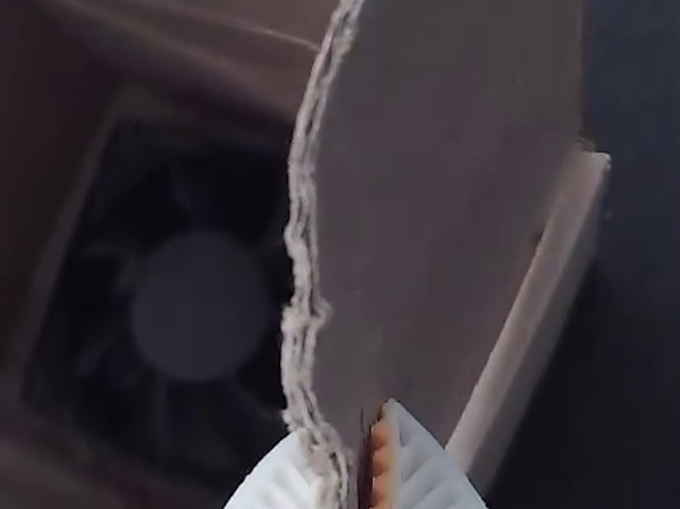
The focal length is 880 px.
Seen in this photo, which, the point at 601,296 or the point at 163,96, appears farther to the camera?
the point at 163,96

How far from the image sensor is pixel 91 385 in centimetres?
26.5

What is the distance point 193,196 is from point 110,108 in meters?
0.049

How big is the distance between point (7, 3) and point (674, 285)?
0.207 m

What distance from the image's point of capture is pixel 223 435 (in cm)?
24.7

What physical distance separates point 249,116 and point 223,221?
32mm

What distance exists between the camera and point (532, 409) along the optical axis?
24.0cm

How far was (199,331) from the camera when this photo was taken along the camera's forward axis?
0.249 meters

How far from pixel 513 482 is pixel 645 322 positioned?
5.9 cm

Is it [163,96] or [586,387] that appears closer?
[586,387]

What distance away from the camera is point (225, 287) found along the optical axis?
25.0 cm

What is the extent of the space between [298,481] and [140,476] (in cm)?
14.9

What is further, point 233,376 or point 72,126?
point 72,126

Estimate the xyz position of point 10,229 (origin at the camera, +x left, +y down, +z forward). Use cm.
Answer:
(10.6, -0.9, 26.4)

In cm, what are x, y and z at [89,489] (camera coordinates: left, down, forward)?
(7.4, 6.8, 24.1)

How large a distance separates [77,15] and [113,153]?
2.22 inches

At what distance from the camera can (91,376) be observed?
266 millimetres

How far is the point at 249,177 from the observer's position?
0.258 meters

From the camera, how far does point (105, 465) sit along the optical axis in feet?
0.846

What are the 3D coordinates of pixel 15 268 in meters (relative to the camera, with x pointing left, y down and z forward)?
(0.107, 0.004, 0.272)

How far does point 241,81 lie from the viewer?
231 mm
